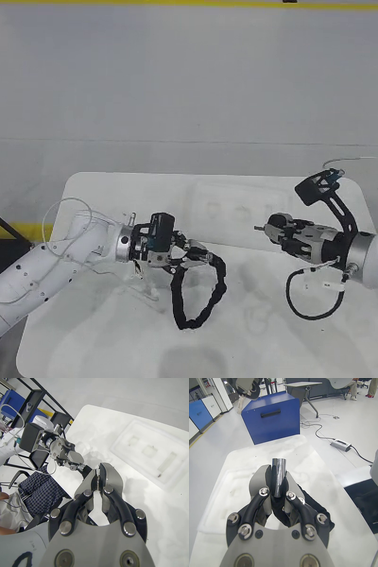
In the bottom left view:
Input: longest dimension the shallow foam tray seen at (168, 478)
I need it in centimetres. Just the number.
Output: 34.1
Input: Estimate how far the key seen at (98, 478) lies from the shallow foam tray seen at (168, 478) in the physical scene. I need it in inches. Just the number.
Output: 13.9
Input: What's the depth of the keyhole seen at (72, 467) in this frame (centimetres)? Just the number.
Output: 27.1
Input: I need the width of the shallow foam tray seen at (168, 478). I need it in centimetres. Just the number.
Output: 22.1
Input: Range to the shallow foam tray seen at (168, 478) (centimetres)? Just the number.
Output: 33.4
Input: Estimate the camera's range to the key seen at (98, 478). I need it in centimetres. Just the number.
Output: 12.1
